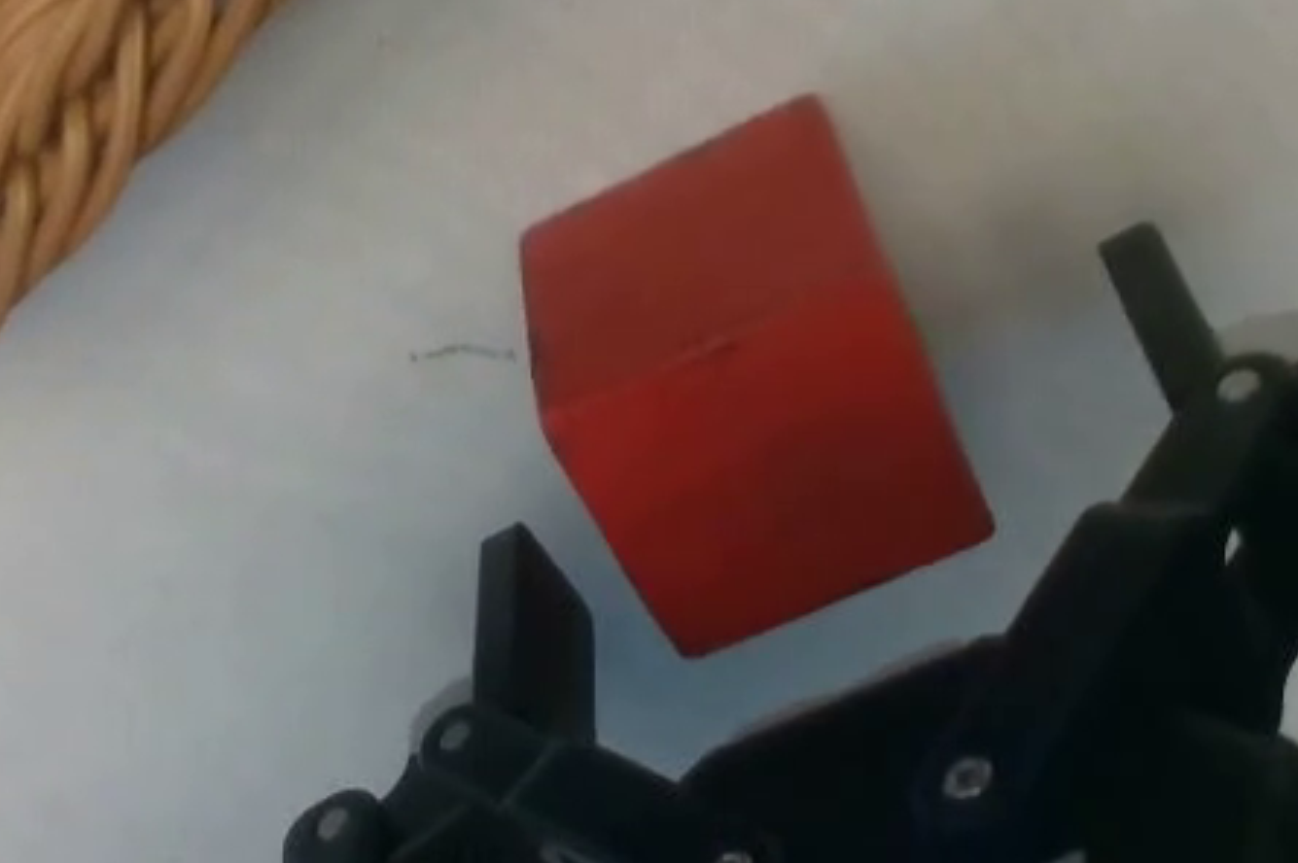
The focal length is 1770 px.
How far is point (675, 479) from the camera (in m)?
0.234
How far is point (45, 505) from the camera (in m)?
0.291
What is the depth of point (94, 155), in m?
0.184
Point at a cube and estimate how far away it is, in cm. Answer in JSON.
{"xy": [745, 374], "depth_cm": 22.4}
